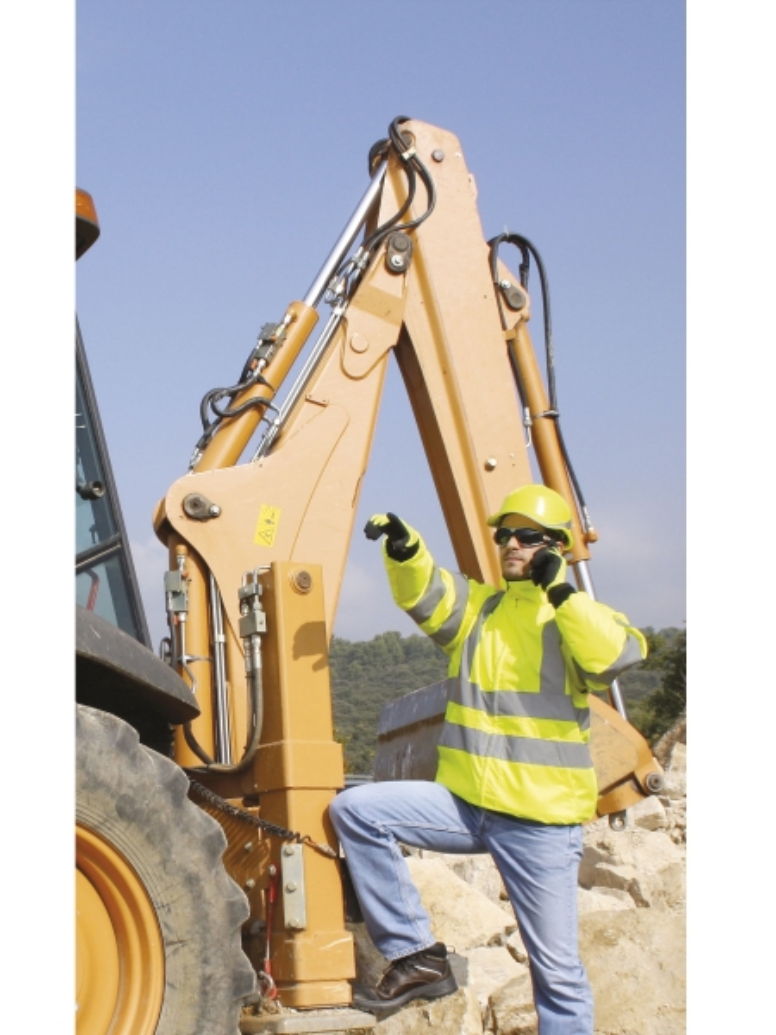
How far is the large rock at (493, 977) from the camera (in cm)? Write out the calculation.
Edges: (480, 1008), (526, 966)
Physical size: about 24.5 cm
Size in the image = sqrt((526 - 480)^2 + (1008 - 966)^2) = 62 px
Focal length: about 1330 px
Depth = focal length * physical size / size in the image = 1330 * 24.5 / 62 = 525.6 cm
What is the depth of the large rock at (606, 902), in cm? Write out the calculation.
Edges: (578, 908), (633, 900)
Physical size: about 29.7 cm
Size in the image = sqrt((633 - 578)^2 + (908 - 900)^2) = 56 px
Depth = focal length * physical size / size in the image = 1330 * 29.7 / 56 = 705.4 cm
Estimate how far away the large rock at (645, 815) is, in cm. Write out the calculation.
Edges: (626, 813), (667, 813)
Physical size: about 30.6 cm
Size in the image = 667 - 626 = 41 px
Depth = focal length * physical size / size in the image = 1330 * 30.6 / 41 = 992.6 cm
